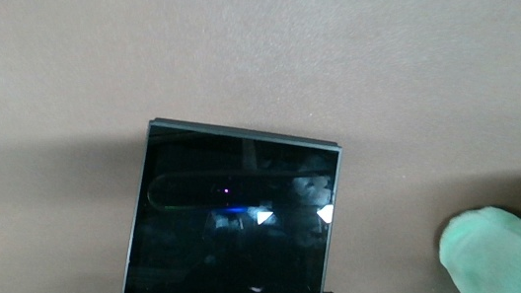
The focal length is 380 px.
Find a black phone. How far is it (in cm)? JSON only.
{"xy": [229, 242], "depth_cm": 13.6}
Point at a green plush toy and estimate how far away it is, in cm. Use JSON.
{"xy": [498, 256], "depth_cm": 14.7}
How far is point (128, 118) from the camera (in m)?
0.18
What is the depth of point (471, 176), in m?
0.18
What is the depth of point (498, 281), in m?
0.14
